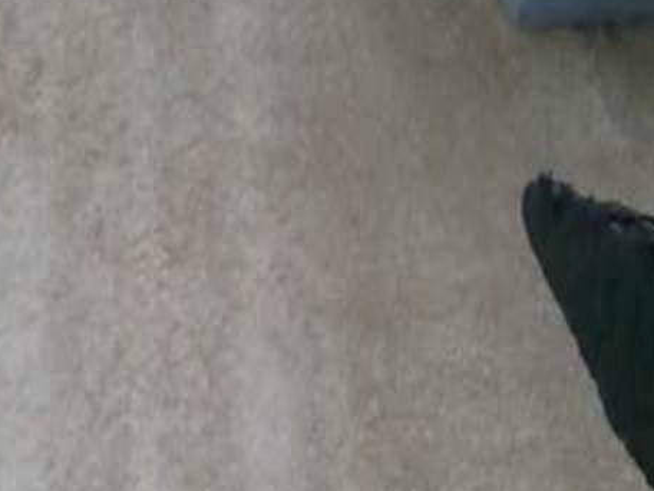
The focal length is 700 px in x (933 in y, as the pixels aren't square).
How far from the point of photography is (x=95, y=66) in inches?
19.78

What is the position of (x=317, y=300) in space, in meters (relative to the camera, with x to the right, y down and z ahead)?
(-0.008, 0.025, 0.432)

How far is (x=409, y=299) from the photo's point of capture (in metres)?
0.44

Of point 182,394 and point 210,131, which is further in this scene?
point 210,131

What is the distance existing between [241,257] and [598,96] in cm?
27.0

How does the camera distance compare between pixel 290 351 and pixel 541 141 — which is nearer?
pixel 290 351

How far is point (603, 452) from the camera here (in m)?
0.41

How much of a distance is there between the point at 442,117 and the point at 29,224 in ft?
0.95

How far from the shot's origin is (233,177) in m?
0.47

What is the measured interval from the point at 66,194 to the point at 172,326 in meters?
0.11

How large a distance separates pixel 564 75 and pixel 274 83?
0.677ft

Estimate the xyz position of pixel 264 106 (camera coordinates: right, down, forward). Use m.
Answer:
(-0.046, -0.074, 0.498)

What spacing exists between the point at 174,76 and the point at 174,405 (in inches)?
7.87

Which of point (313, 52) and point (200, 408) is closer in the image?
point (200, 408)

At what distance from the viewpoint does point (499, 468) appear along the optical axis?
1.311ft

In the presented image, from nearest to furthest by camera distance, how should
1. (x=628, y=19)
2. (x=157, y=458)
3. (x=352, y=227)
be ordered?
(x=157, y=458), (x=352, y=227), (x=628, y=19)

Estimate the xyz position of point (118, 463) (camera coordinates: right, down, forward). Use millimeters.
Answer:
(-115, 90, 373)

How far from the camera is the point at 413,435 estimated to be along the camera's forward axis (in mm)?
402

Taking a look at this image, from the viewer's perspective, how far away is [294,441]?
39.1cm

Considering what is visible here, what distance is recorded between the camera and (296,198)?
0.47 meters

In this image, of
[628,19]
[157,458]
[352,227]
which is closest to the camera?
[157,458]

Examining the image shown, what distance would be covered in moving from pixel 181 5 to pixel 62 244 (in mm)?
189

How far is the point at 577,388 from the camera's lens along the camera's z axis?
42.6cm
